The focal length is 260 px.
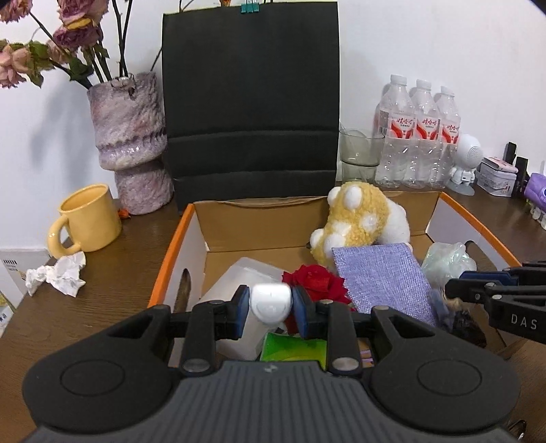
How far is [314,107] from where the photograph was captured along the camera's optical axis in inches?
12.96

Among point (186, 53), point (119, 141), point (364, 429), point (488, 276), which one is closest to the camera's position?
point (364, 429)

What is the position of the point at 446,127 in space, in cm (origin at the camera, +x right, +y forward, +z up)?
(35.5, 39.9, 20.5)

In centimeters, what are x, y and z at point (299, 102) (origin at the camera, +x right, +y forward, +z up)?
(4.0, 32.7, 17.8)

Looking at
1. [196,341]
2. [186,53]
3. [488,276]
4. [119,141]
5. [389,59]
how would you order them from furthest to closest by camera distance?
[389,59] > [119,141] > [186,53] > [488,276] > [196,341]

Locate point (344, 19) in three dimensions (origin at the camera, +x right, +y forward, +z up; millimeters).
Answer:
(135, 338, 386)

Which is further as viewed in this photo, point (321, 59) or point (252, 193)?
point (252, 193)

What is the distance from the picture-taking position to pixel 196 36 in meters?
0.27

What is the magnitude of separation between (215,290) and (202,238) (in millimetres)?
104

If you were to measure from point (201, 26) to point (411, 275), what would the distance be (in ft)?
1.32

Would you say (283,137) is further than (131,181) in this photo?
No

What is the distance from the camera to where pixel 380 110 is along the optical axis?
1.386 ft

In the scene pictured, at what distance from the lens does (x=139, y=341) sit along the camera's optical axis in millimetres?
65

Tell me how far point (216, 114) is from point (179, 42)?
0.417 ft

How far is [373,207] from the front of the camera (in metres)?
0.24

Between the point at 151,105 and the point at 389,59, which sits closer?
the point at 151,105

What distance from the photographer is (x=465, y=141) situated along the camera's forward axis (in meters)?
0.41

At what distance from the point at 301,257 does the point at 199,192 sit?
0.637 feet

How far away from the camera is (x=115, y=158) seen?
0.34 meters

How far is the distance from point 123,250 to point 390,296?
1.145 ft

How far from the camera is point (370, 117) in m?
0.45

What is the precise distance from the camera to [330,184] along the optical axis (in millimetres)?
394

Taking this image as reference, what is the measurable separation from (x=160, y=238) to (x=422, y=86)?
0.55m
